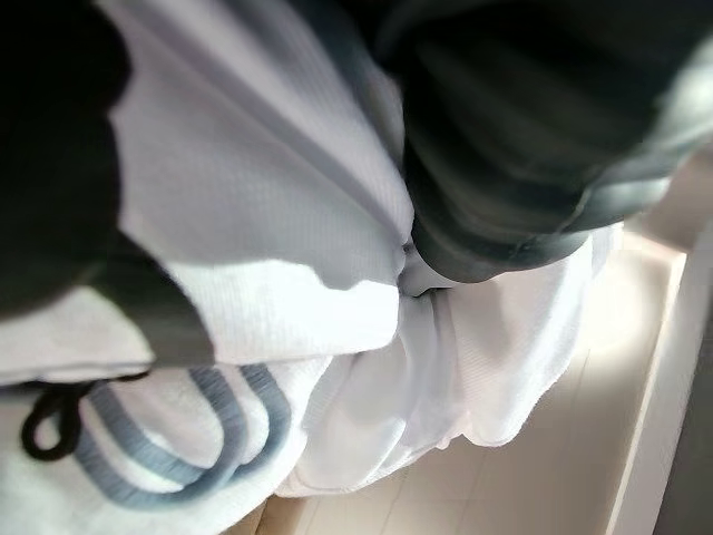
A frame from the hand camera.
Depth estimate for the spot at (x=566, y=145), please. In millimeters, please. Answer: 49 millimetres
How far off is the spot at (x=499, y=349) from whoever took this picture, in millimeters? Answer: 99 millimetres
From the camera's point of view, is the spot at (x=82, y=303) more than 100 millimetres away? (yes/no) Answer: no
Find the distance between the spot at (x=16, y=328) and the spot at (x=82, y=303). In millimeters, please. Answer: 12 millimetres
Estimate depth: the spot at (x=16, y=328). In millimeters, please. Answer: 64 millimetres
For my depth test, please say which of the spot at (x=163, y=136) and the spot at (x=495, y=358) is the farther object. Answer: the spot at (x=495, y=358)
